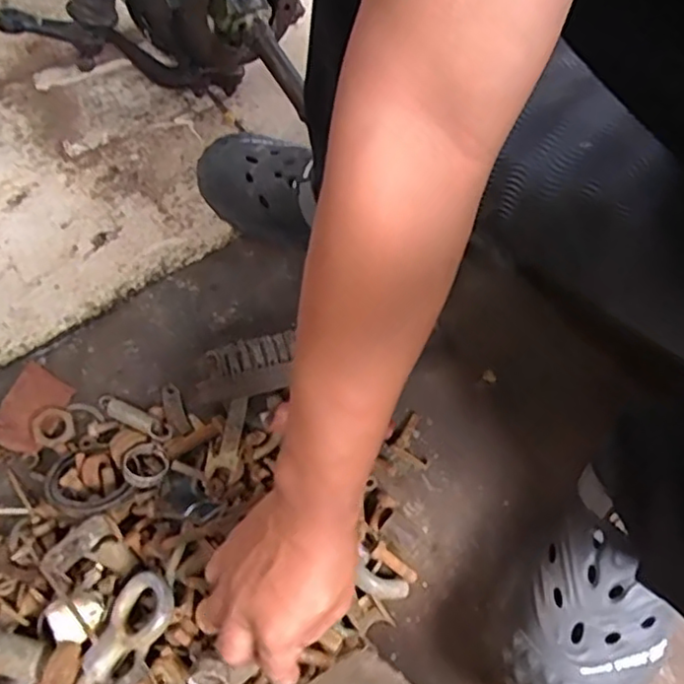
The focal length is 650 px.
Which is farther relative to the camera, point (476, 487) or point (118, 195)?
point (118, 195)

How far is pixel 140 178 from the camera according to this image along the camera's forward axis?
0.737 m

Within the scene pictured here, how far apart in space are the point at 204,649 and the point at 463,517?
0.230 m

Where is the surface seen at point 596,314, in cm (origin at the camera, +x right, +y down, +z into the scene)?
(23.7, -2.6, 60.7)

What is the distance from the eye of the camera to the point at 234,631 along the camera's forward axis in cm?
39.9

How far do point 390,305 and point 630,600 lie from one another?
1.007ft

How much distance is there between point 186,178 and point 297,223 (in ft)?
0.648

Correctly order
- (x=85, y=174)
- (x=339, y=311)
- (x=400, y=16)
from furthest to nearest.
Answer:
(x=85, y=174) → (x=339, y=311) → (x=400, y=16)

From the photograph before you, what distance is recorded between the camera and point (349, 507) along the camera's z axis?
0.381 meters

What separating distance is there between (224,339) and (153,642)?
0.263m

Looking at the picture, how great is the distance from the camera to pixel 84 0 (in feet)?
1.931

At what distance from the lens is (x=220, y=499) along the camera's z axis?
1.722 ft

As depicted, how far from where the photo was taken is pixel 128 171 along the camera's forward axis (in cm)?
74.2

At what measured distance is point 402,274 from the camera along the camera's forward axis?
31.3cm

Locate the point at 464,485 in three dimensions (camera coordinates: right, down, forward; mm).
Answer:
(106, 124, 569)

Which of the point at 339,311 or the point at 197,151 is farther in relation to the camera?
the point at 197,151

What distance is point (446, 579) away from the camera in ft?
1.739

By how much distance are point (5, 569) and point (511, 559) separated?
0.400m

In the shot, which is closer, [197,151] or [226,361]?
[226,361]

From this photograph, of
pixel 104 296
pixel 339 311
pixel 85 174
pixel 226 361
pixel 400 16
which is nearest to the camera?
pixel 400 16

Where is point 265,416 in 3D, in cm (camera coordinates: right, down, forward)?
(-6.7, 6.5, 56.7)

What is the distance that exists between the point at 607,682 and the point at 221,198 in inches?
20.61

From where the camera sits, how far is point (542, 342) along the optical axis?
2.012 feet
